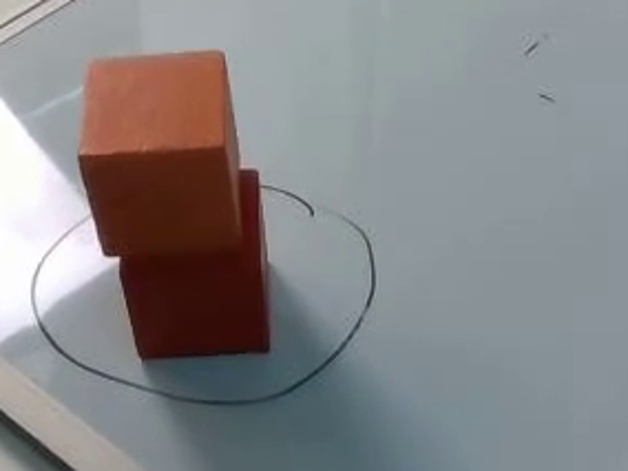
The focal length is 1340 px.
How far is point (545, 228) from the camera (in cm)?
53.4
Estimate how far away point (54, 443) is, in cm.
47.9
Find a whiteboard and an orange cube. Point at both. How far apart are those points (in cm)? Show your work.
Whiteboard: pixel (591, 43), depth ~ 61.1 cm
Orange cube: pixel (158, 158), depth ~ 43.3 cm
Offset across the image ~ 19.8 cm
Depth offset = 61.1 - 43.3 = 17.8 cm
Total distance = sqrt(offset across the image**2 + depth offset**2) = sqrt(19.8**2 + 17.8**2) = 26.6 cm
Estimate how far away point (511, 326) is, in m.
0.502
